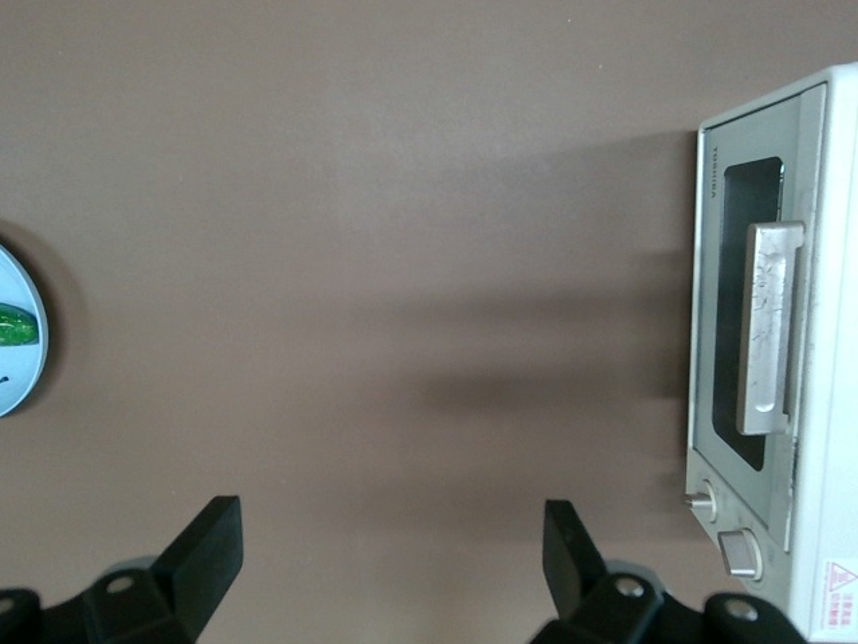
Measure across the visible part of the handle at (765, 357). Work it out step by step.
True span ≈ 13.3 cm
Endpoints: (759, 433), (777, 223)
Span in the image = √((777 - 759)² + (433 - 223)²) = 211 px
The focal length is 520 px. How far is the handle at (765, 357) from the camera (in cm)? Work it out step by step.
Distance from the camera = focal length × true span / span in the image = 520 × 13.3 / 211 = 32.8 cm
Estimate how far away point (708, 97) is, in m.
0.466
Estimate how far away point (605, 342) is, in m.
0.516
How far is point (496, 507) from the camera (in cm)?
56.1
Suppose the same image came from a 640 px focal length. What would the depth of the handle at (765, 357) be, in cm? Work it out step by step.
Distance from the camera = focal length × true span / span in the image = 640 × 13.3 / 211 = 40.3 cm
